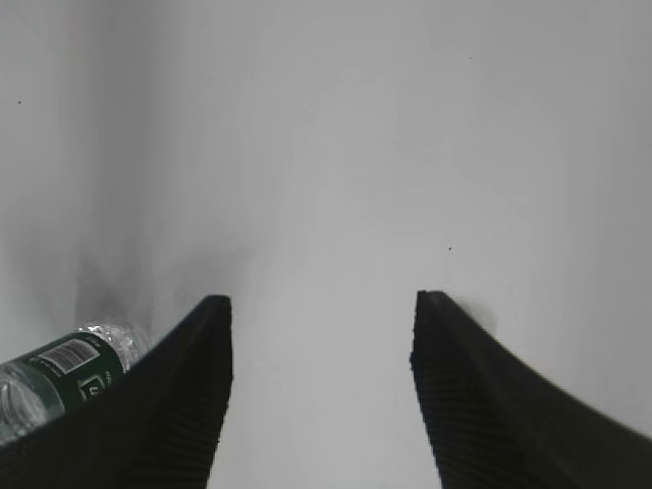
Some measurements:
> I need to line up with the bottle. How far sideways?
Left 15.2 centimetres.
> My camera shows the bottle; should I move up or down in this frame to point straight at it?
Down.
> Project the fingertip-to-bottle vector onto the approach axis: how long is it?
About 12.8 centimetres.
